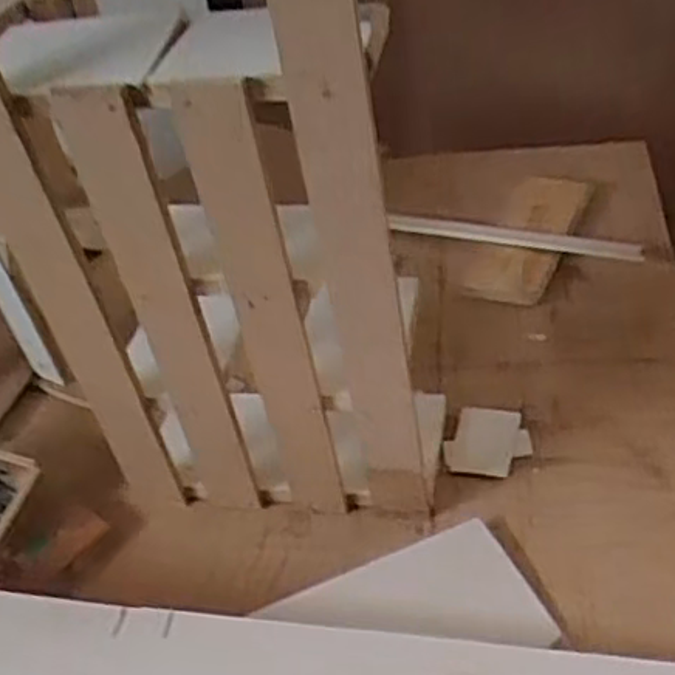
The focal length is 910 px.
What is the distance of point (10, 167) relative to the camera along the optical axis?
62.6cm

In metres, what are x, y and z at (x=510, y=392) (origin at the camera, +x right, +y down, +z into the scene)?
(0.169, 0.054, 0.886)

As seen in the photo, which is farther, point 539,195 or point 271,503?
point 539,195

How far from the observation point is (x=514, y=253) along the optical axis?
3.238 ft

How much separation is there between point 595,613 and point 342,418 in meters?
0.246

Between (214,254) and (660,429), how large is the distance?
0.432 meters

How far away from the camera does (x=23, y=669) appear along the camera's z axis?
2.105 feet

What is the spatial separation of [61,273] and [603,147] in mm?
707

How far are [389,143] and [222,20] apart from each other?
607mm

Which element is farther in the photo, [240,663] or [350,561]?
[350,561]

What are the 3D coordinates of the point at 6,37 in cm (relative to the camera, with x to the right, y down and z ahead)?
(-24.7, -22.4, 68.7)

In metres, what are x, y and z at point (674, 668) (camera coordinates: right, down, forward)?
(0.232, 0.228, 0.618)

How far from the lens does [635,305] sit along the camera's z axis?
0.914 m

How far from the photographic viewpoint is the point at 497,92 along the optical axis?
1.128 meters

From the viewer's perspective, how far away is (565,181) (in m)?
1.104

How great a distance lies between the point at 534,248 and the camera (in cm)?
100.7

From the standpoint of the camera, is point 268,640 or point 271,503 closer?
point 268,640

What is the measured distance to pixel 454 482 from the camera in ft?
2.614

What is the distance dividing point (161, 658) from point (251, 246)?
302 millimetres

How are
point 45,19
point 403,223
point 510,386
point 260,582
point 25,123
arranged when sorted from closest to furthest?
point 25,123, point 45,19, point 260,582, point 510,386, point 403,223

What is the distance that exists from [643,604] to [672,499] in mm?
105

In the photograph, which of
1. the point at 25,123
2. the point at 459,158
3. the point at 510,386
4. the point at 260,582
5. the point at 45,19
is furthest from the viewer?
the point at 459,158

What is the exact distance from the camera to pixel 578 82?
47.31 inches
